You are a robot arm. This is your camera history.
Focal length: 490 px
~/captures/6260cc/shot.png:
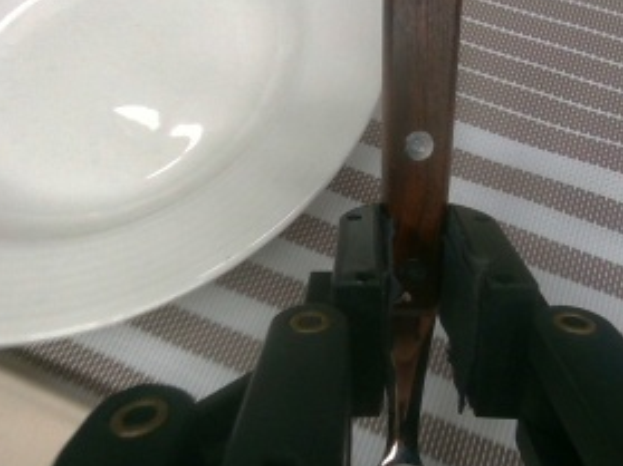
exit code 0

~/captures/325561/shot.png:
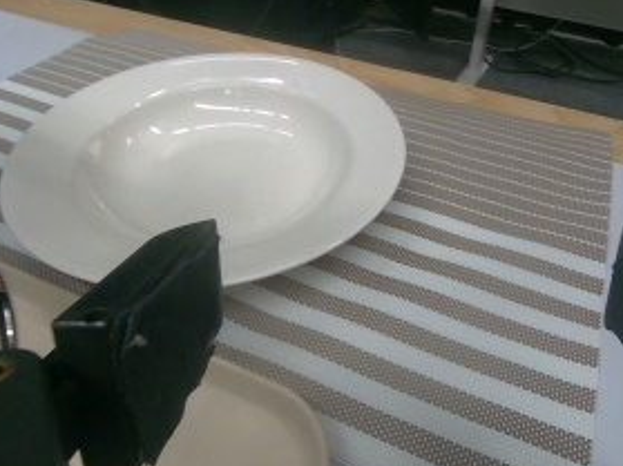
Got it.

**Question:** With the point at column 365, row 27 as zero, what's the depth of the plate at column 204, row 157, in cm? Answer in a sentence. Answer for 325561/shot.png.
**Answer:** That's about -163.4 cm.

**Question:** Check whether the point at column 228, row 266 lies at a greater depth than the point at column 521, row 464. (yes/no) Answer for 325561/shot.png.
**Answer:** yes

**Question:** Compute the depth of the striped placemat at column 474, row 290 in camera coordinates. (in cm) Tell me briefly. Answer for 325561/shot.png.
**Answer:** Maybe 23.8 cm.

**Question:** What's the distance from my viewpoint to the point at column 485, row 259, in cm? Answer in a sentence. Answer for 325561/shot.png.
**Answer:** Its depth is about 25.2 cm.

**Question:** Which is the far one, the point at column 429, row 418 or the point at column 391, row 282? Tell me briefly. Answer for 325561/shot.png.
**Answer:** Probably the point at column 391, row 282.

